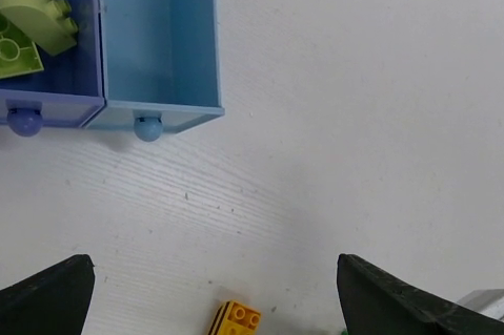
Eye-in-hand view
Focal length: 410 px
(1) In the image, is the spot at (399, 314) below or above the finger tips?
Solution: In the image, the spot at (399, 314) is below the finger tips.
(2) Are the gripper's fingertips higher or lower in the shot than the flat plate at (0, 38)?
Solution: The gripper's fingertips are lower in the shot.
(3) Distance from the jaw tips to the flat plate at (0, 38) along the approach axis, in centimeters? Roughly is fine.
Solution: 15 centimeters more.
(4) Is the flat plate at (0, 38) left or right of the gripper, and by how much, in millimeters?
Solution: 129 millimeters to the left to line up with the flat plate at (0, 38).
